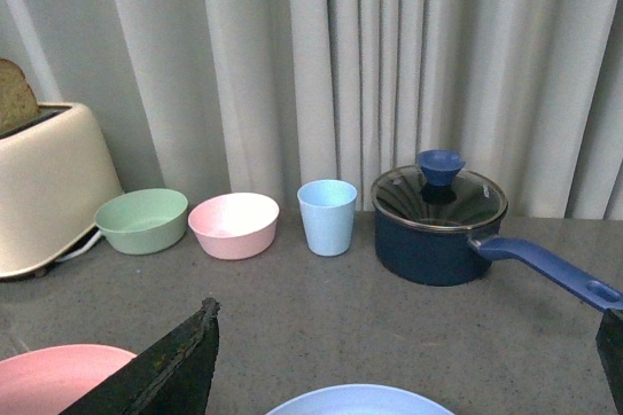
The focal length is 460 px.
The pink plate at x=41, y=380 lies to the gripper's left.
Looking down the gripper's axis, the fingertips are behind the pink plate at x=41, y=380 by 19.5 cm.
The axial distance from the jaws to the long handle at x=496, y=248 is 31.9 cm.
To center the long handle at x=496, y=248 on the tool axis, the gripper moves 12.4 cm to the right and 19.4 cm down.
